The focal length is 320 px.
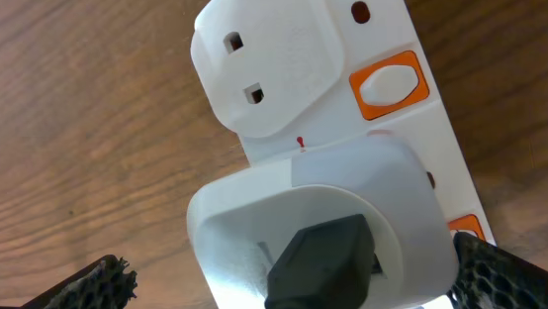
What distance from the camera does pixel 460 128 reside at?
113mm

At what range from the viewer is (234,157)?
14.4 centimetres

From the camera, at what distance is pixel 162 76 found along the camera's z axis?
5.86 inches

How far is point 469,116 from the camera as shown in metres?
0.11

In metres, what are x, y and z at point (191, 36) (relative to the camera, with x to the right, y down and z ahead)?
(-0.036, -0.052, 0.141)

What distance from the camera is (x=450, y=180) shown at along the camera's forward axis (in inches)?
3.88

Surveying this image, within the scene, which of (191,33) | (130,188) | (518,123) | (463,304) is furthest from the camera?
(130,188)

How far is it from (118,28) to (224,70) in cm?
8.1

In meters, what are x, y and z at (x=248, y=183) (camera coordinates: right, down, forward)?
(-0.006, 0.007, 0.082)

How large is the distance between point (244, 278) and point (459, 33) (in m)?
0.10

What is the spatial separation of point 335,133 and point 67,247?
0.18 m

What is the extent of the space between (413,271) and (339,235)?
0.074ft

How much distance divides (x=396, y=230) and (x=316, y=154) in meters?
0.03

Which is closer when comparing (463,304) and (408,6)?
(463,304)

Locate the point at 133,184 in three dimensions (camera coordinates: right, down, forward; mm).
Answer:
(-73, 16, 166)

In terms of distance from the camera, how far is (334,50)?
0.10 m

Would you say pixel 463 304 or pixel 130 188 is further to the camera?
pixel 130 188

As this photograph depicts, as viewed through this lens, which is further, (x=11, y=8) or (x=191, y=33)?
(x=11, y=8)

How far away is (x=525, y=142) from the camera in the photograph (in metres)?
0.11

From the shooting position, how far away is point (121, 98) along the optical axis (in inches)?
6.25

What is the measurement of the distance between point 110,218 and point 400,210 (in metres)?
0.16

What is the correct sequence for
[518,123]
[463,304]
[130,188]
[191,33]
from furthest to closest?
1. [130,188]
2. [191,33]
3. [518,123]
4. [463,304]

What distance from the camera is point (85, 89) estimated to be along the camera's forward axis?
0.543 feet
